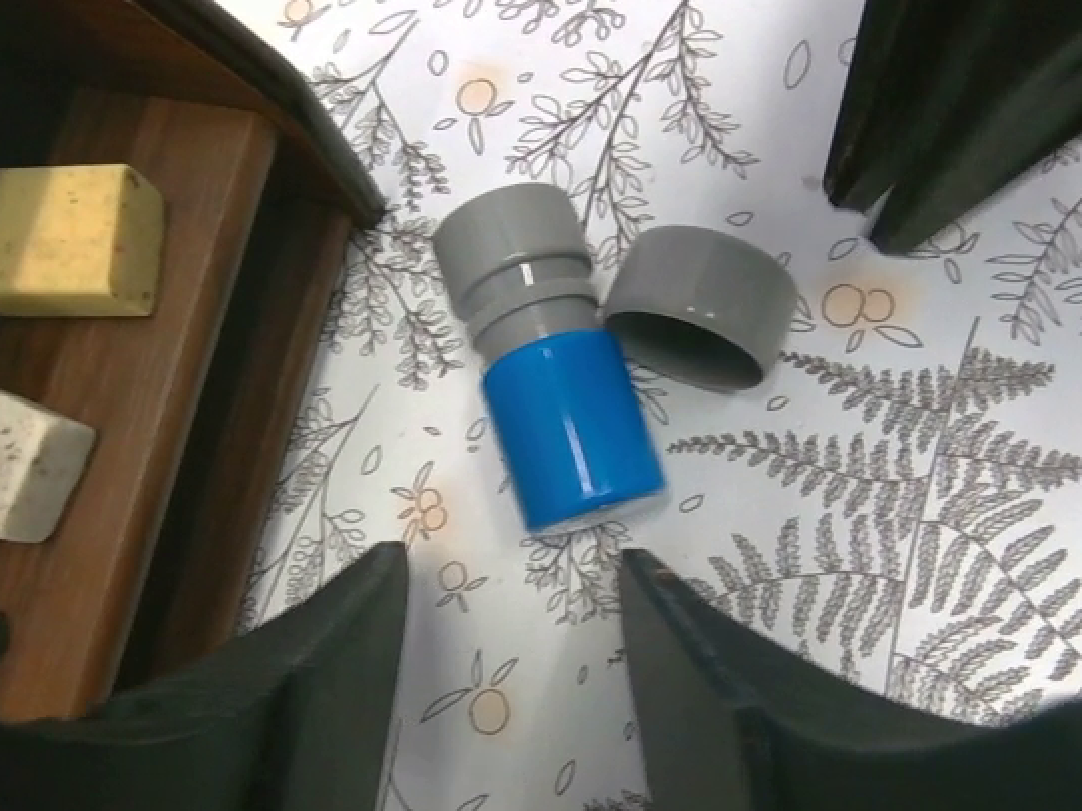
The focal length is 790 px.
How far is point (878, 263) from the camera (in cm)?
15.5
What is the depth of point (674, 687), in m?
0.100
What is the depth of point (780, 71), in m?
0.166
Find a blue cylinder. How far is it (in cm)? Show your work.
Location: (568, 419)
Edge pixels: (541, 338), (598, 509)
Apparent size = √((598 - 541)² + (509 - 338)²) = 180 px
Real size ≈ 3.1 cm
Depth = focal length × real size / apparent size = 790 × 3.1 / 180 = 13.6 cm
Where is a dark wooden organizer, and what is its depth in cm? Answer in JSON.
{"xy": [17, 71], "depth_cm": 13.3}
